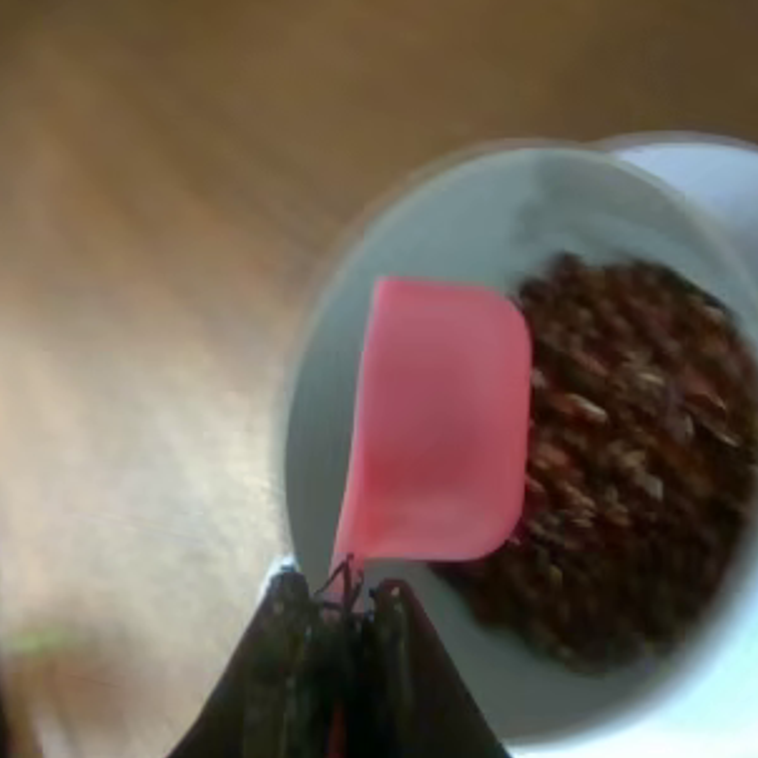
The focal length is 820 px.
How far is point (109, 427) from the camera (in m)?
0.437
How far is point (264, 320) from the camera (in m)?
0.364
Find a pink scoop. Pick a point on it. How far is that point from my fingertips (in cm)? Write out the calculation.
Where the fingertips would meet: pixel (355, 619), depth ≈ 9.5 cm
Pink scoop: pixel (432, 498), depth ≈ 10.2 cm
Ahead = object depth − fingertip depth = 10.2 − 9.5 = 0.7 cm
Right of the fingertips ≈ 1.0 cm
Down from the fingertips ≈ -1.3 cm
Straight-line distance = √(ahead² + right² + down²) = √(0.7² + 1.0² + (-1.3)²) = 1.8 cm
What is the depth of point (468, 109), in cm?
30.6
